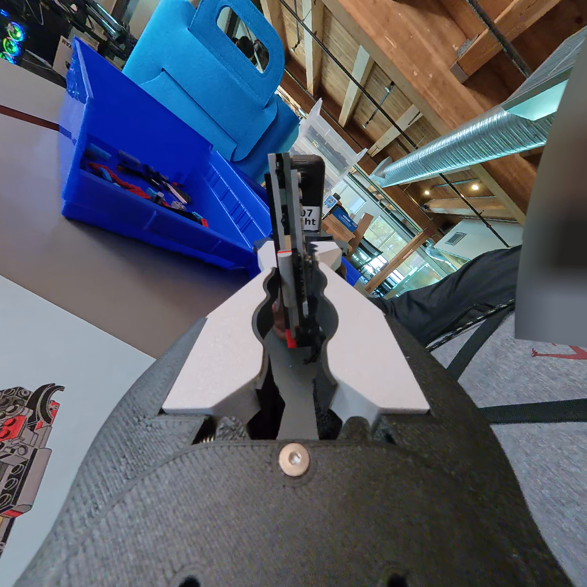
How far does the camera sit from the blue bin near (133, 127)? 39.9 centimeters
How far does the camera sit from the instruction booklet near (47, 365)? 13.0 centimeters
How far does the camera sit from the light blue felt bag near (203, 76)? 47.3 centimeters
How far does the camera sit from the dark sleeve near (445, 294)? 40.7 centimeters
How far does the camera sit from the lego model near (289, 254)? 13.3 centimeters
